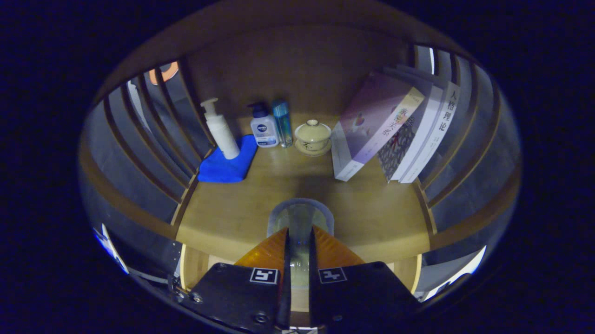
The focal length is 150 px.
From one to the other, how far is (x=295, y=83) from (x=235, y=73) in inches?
5.59

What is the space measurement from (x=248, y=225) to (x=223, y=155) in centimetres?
22.8

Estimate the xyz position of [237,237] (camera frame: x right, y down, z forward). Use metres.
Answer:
(-0.118, 0.144, 0.228)

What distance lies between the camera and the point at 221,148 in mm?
332

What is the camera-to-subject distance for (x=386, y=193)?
265mm

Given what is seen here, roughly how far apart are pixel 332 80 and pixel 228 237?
1.373ft

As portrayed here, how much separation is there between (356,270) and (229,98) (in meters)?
0.42

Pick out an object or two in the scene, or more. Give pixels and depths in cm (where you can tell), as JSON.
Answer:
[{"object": "wooden countertop", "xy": [223, 218], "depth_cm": 25.6}, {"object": "clear glass cup", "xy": [300, 222]}]

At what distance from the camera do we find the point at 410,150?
205mm

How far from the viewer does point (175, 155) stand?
250 millimetres

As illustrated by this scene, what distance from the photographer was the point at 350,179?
0.988 feet

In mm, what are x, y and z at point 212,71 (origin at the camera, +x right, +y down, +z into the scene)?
(-211, -264, 225)

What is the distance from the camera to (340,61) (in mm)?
216

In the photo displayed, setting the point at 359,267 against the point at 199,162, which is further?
the point at 199,162

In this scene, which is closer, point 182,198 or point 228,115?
point 182,198

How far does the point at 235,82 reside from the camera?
0.862 ft

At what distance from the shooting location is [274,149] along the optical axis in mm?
387

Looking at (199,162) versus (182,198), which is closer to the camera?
(182,198)
